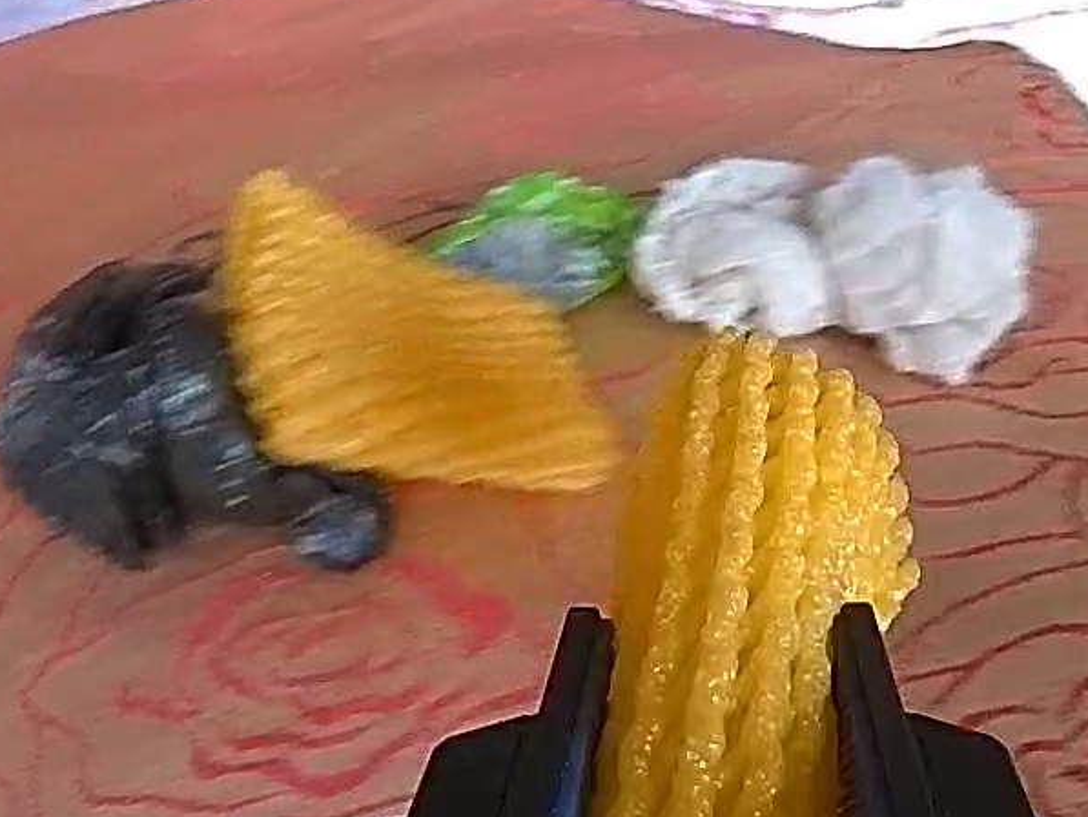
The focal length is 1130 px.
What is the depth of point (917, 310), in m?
0.25
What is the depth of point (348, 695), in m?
0.19
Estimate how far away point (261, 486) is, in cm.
19.3
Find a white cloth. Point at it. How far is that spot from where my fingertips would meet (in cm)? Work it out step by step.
Where the fingertips would meet: pixel (706, 666), depth: about 13.1 cm
White cloth: pixel (906, 256), depth: about 24.0 cm
Forward = object depth - fingertip depth = 24.0 - 13.1 = 10.9 cm
Right of the fingertips: about 4.3 cm
Down from the fingertips: about -6.0 cm
Straight-line distance = sqrt(forward^2 + right^2 + down^2) = sqrt(10.9^2 + 4.3^2 + (-6.0)^2) = 13.2 cm
